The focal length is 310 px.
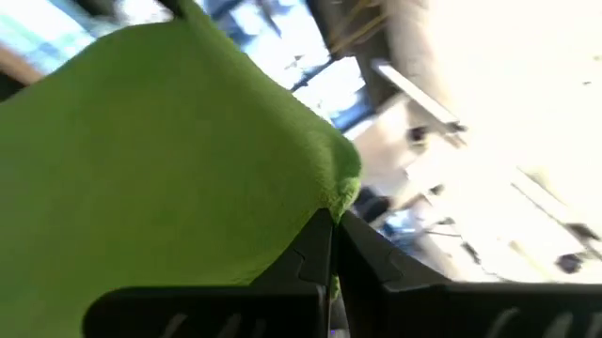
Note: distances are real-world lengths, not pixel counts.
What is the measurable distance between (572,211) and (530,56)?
1643 mm

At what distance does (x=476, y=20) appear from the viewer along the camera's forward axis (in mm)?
2601

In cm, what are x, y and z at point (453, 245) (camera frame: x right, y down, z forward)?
(197.3, 98.5, 397.4)

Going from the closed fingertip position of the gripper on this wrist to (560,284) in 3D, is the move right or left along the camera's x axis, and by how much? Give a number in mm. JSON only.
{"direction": "right", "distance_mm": 20}

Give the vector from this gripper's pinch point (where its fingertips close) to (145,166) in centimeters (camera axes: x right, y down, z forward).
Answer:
(-8.8, -2.0, 4.0)

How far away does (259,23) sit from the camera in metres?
3.460

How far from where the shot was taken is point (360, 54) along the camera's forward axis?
398.1 centimetres

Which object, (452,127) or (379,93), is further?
(379,93)

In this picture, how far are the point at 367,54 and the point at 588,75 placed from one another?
2356 millimetres

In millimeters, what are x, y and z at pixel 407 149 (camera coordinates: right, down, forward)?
(1498, -292, 4363)

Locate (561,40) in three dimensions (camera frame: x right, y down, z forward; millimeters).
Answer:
(1829, -918, 2145)

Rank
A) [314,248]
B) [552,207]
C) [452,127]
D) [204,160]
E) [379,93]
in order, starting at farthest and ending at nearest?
[379,93] → [452,127] → [552,207] → [204,160] → [314,248]

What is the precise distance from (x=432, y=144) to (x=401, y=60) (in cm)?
118.3

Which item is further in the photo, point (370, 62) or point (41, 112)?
point (370, 62)

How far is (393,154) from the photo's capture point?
4450 millimetres

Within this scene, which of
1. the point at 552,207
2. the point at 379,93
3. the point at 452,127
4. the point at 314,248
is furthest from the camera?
the point at 379,93

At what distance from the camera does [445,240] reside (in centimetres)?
403.9

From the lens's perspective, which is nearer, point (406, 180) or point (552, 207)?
point (552, 207)

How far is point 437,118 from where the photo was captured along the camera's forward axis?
3.829 metres

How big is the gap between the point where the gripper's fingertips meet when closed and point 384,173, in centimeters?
457.9

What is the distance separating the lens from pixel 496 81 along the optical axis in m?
2.811

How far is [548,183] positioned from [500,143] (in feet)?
1.919

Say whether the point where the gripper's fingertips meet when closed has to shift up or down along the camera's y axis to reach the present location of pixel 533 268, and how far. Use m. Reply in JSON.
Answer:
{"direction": "down", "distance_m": 1.078}

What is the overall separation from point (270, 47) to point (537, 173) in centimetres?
320.3

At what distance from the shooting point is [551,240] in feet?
10.627

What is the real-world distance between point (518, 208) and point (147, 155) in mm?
4164

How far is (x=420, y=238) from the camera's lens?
13.778 ft
